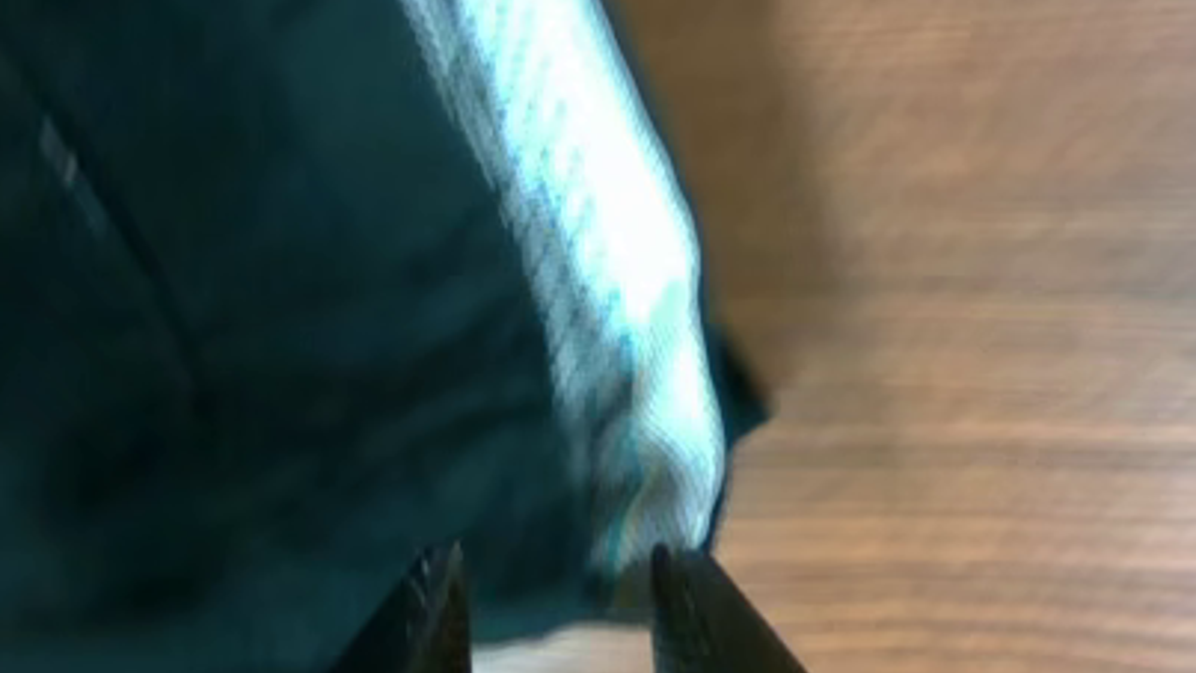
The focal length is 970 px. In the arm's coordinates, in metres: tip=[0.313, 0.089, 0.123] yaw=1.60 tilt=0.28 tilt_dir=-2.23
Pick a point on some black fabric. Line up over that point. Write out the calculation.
Black fabric: at (78, 253)
Going straight down, the gripper lands at: (711, 246)
Error right in the picture ≈ -0.171 m
Error up in the picture ≈ -0.013 m
Picture right, in the arm's axes = (cos(yaw), sin(yaw)) = (cos(1.60), sin(1.60)) = (-0.029, 1.000)
Picture up, in the arm's axes = (-sin(yaw), cos(yaw)) = (-1.000, -0.029)
Move = error right × picture right + error up × picture up = -0.171 × (-0.029, 1.000) + (-0.013) × (-1.000, -0.029) = (0.018, -0.171) m
Target = tip + move = (0.313, 0.089) + (0.018, -0.171) = (0.331, -0.082) m
Distance to move = √(0.018² + (-0.171)²) = 0.172 m
Lined up already (within 0.02 m)? 0.172 ≥ 0.02, so no
